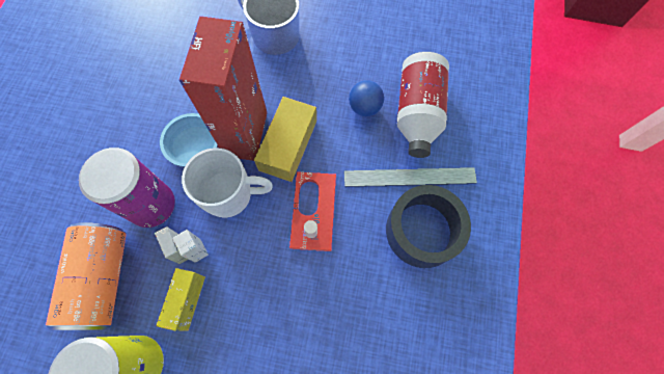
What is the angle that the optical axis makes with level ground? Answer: ~71 degrees
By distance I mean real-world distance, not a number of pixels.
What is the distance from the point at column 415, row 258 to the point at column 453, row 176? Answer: ~150 millimetres
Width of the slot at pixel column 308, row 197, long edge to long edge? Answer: ~28 millimetres
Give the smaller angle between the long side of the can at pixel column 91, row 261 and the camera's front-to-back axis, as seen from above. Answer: ~3 degrees
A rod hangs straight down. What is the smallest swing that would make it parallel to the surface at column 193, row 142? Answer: ~90 degrees
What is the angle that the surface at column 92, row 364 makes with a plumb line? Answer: ~90 degrees
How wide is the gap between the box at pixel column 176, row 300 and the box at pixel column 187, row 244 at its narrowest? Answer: ~15 millimetres
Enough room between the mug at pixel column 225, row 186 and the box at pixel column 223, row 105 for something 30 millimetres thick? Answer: no
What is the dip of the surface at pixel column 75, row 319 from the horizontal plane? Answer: ~21 degrees
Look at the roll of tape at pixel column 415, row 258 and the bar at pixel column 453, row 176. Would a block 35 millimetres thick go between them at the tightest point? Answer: no
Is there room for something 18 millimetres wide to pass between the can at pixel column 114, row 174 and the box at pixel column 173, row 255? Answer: yes
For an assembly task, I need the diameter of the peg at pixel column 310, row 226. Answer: ~17 millimetres
